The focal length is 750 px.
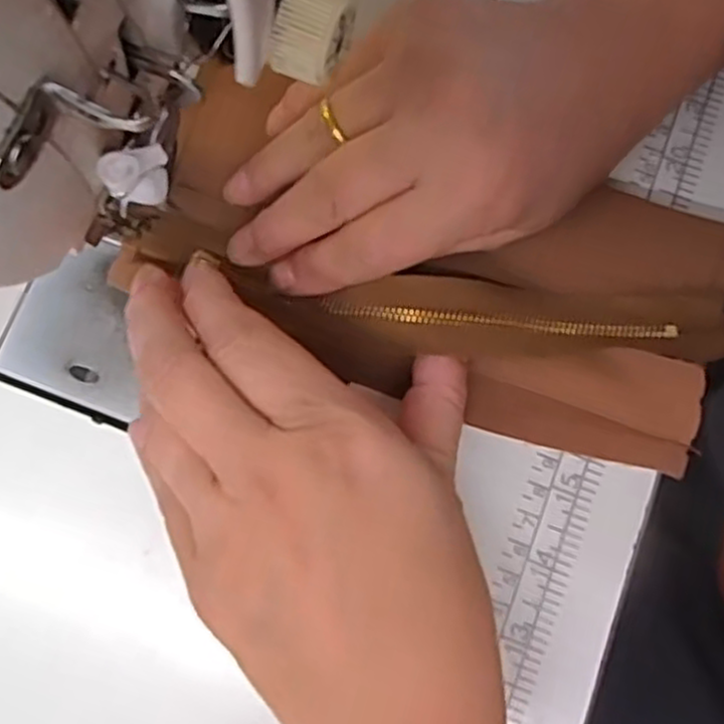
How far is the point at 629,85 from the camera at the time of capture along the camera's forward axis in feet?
0.722

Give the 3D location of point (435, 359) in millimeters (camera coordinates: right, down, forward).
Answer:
(25, -2, 250)

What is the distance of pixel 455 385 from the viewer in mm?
249

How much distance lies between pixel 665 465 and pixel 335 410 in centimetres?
11.1

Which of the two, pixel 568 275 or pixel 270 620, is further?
pixel 568 275

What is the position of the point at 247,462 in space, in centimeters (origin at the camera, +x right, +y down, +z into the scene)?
(-3.0, 2.5, 20.8)

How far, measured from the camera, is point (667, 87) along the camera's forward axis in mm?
230

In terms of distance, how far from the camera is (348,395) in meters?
0.217

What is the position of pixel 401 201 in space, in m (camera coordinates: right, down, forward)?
(0.012, -0.049, 0.220)

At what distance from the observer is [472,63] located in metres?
0.207

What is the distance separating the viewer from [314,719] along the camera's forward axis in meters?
0.209

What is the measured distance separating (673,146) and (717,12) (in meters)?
0.055

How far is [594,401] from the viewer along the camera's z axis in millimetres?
255

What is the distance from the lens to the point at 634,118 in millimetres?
228

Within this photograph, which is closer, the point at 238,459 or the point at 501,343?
the point at 238,459

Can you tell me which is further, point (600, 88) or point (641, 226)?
point (641, 226)

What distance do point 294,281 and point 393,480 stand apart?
0.083 metres

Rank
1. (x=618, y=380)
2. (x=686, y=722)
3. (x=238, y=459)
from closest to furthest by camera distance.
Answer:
1. (x=238, y=459)
2. (x=618, y=380)
3. (x=686, y=722)

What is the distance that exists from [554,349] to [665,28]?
0.109 metres

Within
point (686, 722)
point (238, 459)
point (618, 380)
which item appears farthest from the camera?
point (686, 722)

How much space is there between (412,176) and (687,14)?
4.07 inches

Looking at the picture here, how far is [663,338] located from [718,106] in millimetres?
93

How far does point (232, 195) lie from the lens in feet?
0.863
